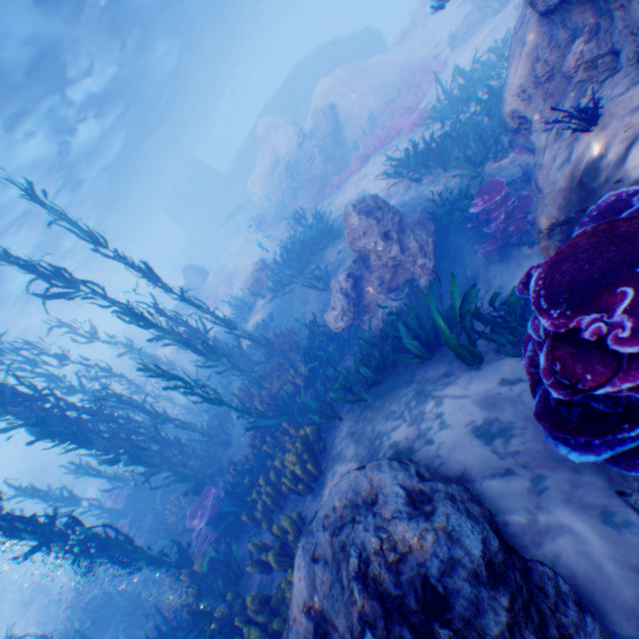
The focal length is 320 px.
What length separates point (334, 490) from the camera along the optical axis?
3934 millimetres

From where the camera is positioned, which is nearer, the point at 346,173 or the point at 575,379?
the point at 575,379

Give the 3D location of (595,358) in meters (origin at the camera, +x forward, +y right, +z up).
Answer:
(2.08, 1.79, -0.26)

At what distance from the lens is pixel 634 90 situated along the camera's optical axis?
340 cm

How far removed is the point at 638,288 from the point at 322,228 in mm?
11507

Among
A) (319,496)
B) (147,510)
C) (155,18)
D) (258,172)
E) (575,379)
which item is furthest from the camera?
(258,172)

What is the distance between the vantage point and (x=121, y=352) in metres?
13.7

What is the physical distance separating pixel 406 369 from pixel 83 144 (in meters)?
23.2

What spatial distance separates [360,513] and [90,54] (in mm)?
21079

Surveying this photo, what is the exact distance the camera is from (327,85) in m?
20.4

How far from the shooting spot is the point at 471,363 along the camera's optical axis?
483 cm

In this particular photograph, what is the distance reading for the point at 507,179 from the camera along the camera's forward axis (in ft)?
24.7

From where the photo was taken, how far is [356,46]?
28234mm

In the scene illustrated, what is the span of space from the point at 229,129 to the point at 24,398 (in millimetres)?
73485

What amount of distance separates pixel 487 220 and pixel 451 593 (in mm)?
6541

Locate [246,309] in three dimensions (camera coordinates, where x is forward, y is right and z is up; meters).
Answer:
(15.40, -3.54, 0.51)

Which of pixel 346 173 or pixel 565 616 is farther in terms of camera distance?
pixel 346 173

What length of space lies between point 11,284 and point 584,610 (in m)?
30.6

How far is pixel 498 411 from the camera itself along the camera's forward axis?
381cm

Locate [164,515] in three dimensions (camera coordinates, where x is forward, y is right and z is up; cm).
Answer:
(991, -482, -609)

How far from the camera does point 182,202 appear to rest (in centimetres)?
4050

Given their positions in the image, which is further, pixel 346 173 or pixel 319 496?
pixel 346 173

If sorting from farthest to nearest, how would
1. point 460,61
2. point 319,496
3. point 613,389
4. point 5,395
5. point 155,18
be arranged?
point 155,18, point 460,61, point 5,395, point 319,496, point 613,389
